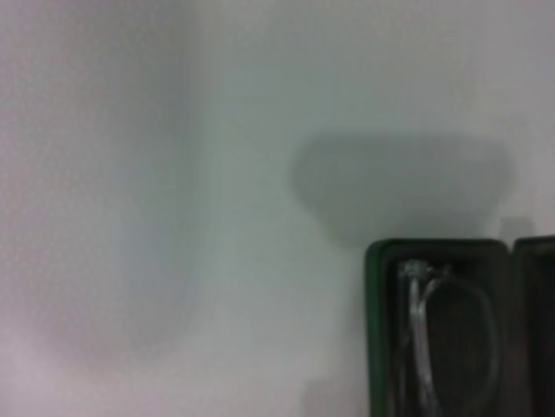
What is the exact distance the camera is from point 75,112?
0.203 metres

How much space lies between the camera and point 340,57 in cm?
23.5

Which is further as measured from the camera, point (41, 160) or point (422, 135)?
point (422, 135)

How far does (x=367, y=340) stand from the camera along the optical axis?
0.225 meters

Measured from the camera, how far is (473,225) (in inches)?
9.65

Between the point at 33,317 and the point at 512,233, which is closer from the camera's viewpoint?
the point at 33,317

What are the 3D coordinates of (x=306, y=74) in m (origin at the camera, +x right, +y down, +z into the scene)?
(0.010, -0.059, 0.230)

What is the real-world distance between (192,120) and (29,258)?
0.263 ft

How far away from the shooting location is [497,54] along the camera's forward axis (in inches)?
10.17

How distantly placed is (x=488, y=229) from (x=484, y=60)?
3.22 inches

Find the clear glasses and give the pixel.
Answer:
(417, 321)

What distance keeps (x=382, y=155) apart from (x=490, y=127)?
0.192ft

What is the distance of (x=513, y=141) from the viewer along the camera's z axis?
25.6 cm

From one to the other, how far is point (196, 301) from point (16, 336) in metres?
0.064

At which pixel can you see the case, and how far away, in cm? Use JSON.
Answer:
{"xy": [375, 330], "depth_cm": 22.0}

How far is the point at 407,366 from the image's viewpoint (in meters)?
0.220

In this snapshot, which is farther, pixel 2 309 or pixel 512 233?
pixel 512 233

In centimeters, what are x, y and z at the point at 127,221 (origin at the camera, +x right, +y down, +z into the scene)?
(-6.0, 0.5, 20.4)

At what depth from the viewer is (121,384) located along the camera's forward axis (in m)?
0.197
